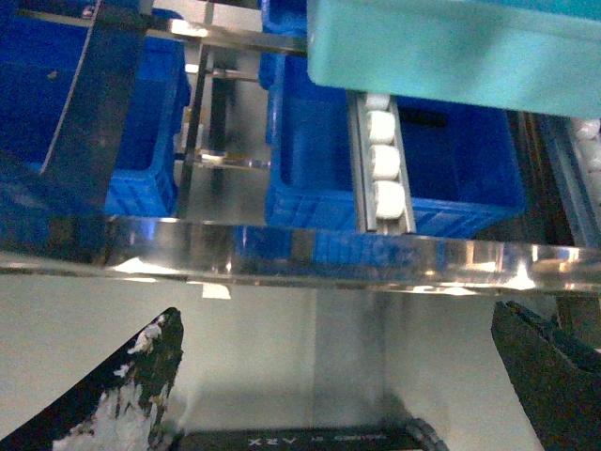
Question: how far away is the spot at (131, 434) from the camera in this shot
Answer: Roughly 7.6 centimetres.

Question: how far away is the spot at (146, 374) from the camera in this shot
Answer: Roughly 7.9 centimetres.

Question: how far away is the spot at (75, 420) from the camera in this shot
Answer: Roughly 6.3 centimetres.

